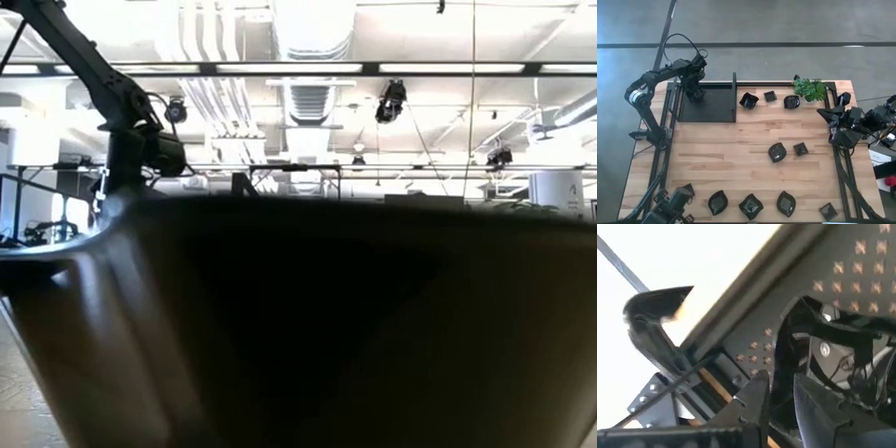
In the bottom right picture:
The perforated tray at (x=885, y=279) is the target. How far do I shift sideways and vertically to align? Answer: right: 2.4in and up: 1.8in
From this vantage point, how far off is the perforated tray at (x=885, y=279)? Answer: 5.1in
